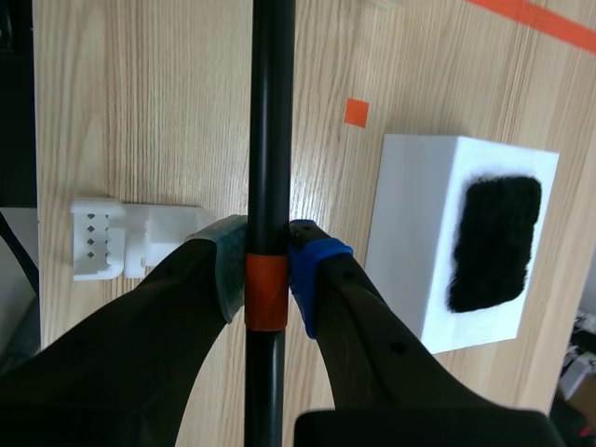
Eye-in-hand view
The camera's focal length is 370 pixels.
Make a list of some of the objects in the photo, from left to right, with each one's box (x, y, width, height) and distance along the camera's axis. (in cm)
1. white plastic part: [71, 198, 145, 82], 20.5 cm
2. white plastic part: [365, 135, 194, 218], 25.4 cm

